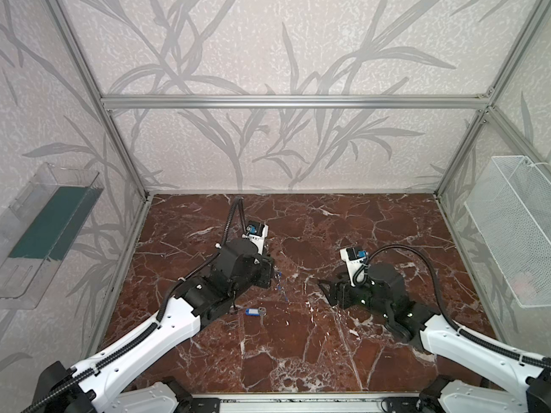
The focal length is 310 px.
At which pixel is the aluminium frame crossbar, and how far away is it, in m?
(454, 102), 0.976 m
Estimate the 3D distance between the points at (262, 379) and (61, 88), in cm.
93.1
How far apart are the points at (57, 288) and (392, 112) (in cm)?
111.7
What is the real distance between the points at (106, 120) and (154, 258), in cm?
46.9
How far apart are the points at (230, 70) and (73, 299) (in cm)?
79.3
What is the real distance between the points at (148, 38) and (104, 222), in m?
0.58
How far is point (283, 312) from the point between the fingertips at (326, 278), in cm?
19.1
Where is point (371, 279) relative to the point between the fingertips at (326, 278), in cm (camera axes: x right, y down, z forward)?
6.3, -3.2, -18.4
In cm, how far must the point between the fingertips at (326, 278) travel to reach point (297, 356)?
22.8
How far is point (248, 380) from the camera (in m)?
0.81
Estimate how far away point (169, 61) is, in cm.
89.5
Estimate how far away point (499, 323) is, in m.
0.95
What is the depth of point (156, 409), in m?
0.59
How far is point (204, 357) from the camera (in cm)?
84.1
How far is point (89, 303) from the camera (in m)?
0.94
